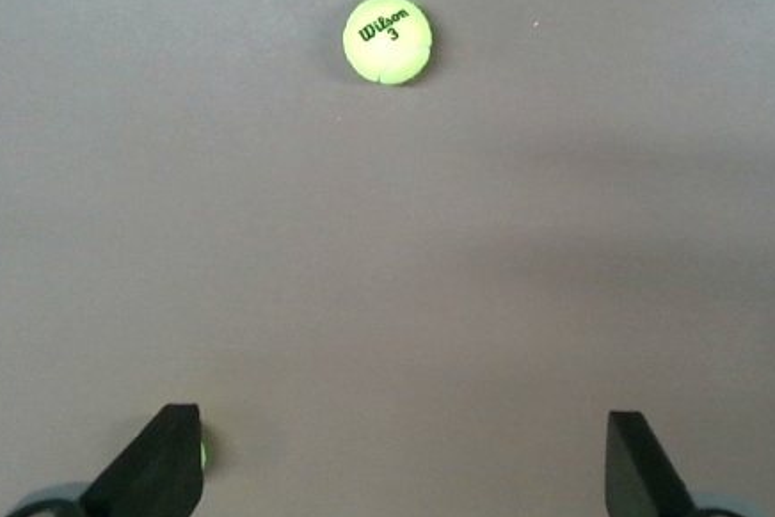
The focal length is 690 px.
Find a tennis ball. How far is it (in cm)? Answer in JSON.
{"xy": [384, 31], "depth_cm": 51.4}
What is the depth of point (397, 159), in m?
0.594
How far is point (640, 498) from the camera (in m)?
0.124
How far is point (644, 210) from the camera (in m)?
0.605
